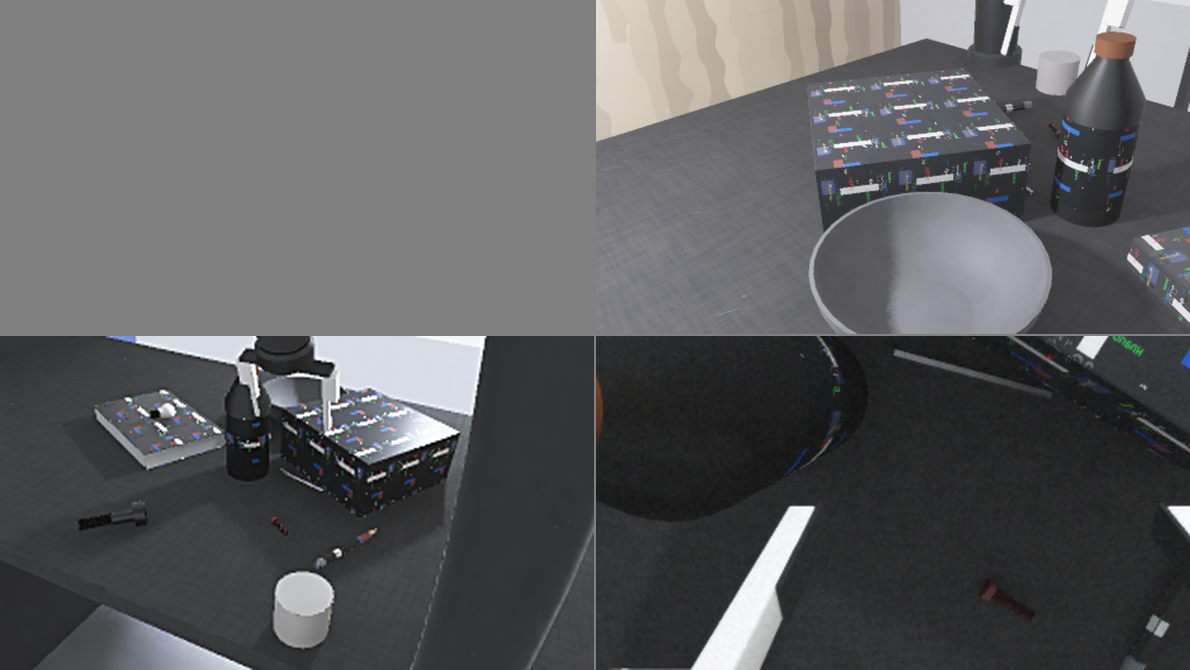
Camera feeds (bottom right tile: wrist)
the driver bit distance (gripper tips) (cm)	11.6
fingertips → the pencil (cm)	17.1
gripper move toward the bolt at (x=1004, y=598) (cm)	2.0 to the right; 10.5 down; 7.8 forward
